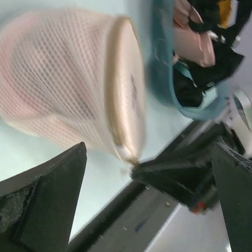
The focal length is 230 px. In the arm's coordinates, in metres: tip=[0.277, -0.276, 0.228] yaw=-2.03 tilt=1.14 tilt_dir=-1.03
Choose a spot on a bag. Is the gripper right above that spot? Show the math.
Bag: pixel (66, 91)
Going straight down, the gripper lands at: (28, 136)
Error right in the picture ~ 0.006 m
Error up in the picture ~ 0.048 m
Picture right, in the arm's axes = (cos(yaw), sin(yaw)) = (cos(-2.03), sin(-2.03)) = (-0.443, -0.896)
Picture up, in the arm's axes = (-sin(yaw), cos(yaw)) = (0.896, -0.443)
Move = error right * picture right + error up * picture up = 0.006 * (-0.443, -0.896) + 0.048 * (0.896, -0.443) = (0.040, -0.027) m
New position = tip + move = (0.277, -0.276) + (0.040, -0.027) = (0.317, -0.303) m
Distance to move = sqrt(0.040**2 + (-0.027)**2) = 0.048 m
Lined up (within 0.02 m)? 0.048 >= 0.02, so no
